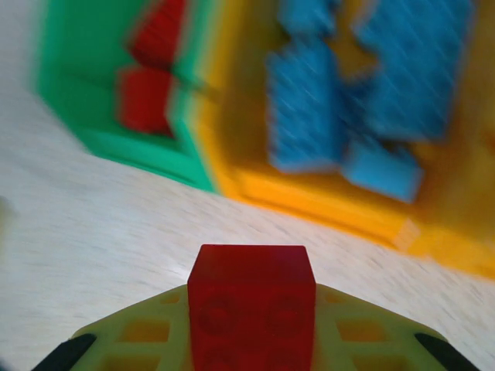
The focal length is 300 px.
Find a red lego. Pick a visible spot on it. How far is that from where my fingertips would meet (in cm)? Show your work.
Where the fingertips would meet: at (253, 301), depth ≈ 9.3 cm
Red lego: at (251, 293), depth ≈ 6.2 cm
Forward = object depth - fingertip depth = 6.2 - 9.3 = -3.1 cm
Right of the fingertips ≈ -0.1 cm
Down from the fingertips ≈ -1.3 cm
Total distance = sqrt(forward^2 + right^2 + down^2) = sqrt((-3.1)^2 + (-0.1)^2 + (-1.3)^2) = 3.4 cm
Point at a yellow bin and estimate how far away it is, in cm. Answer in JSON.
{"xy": [447, 227], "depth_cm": 12.4}
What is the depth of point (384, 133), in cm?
14.2
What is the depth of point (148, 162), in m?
0.211
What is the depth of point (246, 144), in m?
0.175
